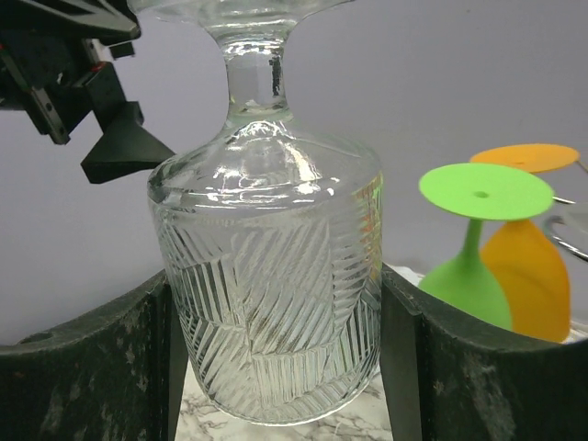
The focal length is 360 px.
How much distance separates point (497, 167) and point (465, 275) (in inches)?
3.00

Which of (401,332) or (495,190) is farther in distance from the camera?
(495,190)

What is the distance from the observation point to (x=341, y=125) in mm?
796

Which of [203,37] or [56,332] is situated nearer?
[56,332]

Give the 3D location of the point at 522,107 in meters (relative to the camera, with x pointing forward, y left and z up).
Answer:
(0.555, -0.351, 0.181)

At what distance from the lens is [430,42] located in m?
0.609

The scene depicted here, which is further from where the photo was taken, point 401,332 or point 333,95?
point 333,95

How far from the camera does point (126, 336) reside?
0.280 feet

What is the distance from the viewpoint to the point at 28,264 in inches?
26.12

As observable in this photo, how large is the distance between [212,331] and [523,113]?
626 millimetres

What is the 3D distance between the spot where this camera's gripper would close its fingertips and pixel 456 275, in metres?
0.157

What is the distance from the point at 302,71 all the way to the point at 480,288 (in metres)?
0.699

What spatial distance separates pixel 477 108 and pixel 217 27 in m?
0.621

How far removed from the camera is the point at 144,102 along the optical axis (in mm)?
769

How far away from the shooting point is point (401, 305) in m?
0.100

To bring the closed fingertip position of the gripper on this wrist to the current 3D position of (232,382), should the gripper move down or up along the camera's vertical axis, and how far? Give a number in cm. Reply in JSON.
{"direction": "down", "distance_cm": 2.7}

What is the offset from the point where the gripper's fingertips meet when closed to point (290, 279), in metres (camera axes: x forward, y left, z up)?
(-0.058, -0.004, 0.005)

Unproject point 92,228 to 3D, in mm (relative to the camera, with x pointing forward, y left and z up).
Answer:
(735, 421, -11)

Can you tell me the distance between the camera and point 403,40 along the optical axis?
63.8cm

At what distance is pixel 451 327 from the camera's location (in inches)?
3.06

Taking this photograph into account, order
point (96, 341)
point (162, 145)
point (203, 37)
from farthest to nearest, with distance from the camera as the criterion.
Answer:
point (203, 37)
point (162, 145)
point (96, 341)

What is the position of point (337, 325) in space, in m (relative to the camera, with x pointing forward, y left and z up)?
(0.101, -0.011, -0.029)

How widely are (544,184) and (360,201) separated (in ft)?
0.604

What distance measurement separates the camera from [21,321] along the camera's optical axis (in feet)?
2.209

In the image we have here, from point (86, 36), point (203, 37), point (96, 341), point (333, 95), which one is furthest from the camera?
point (203, 37)

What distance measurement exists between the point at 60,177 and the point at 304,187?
2.456 ft

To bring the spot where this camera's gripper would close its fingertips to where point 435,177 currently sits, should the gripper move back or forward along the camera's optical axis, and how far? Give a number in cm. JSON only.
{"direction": "forward", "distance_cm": 9.3}
